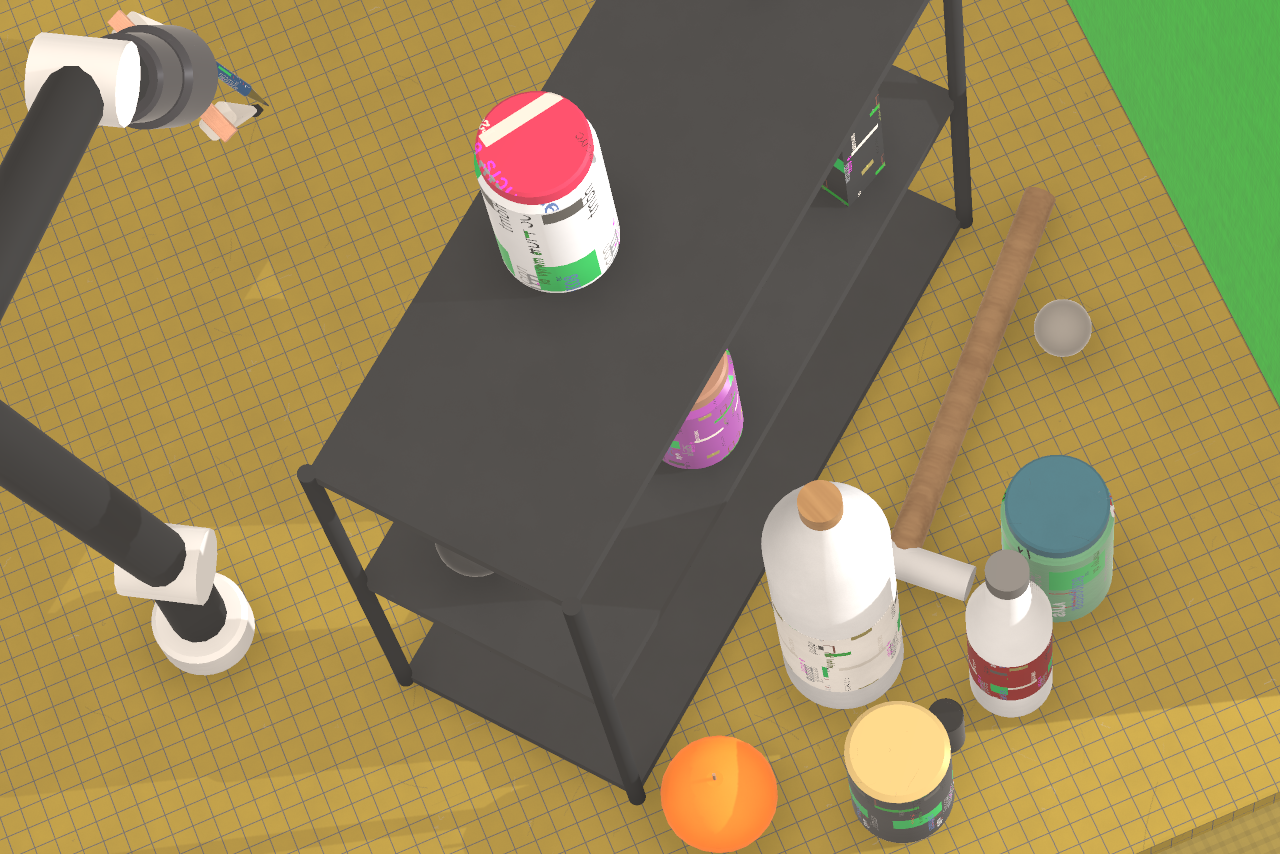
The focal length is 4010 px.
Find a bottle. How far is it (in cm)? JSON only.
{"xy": [1009, 638], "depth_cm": 274.8}
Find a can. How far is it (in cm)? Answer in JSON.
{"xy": [899, 771], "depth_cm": 277.0}
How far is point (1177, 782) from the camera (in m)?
2.86
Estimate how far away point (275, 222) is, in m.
3.10
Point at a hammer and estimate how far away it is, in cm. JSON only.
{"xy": [964, 406], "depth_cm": 295.8}
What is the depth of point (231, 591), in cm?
294.8
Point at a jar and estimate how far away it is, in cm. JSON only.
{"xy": [546, 192], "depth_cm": 245.3}
